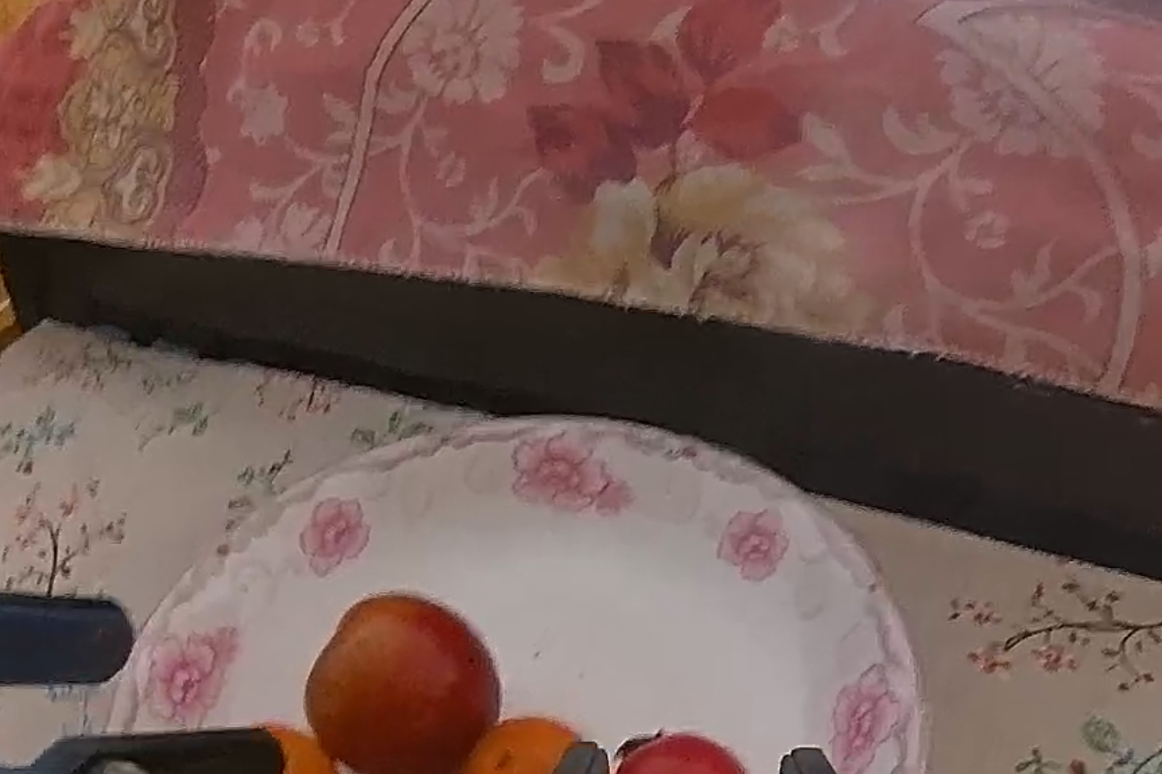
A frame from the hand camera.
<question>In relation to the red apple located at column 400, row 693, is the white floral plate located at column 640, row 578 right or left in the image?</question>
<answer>right</answer>
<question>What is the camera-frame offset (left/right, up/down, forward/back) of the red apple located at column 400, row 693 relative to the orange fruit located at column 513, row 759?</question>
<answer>left by 2.5 cm, up by 1.2 cm, forward by 0.5 cm</answer>
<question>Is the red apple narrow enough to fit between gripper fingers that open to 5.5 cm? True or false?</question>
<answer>true</answer>
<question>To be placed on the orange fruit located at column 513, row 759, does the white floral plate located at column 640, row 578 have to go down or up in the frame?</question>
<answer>down</answer>
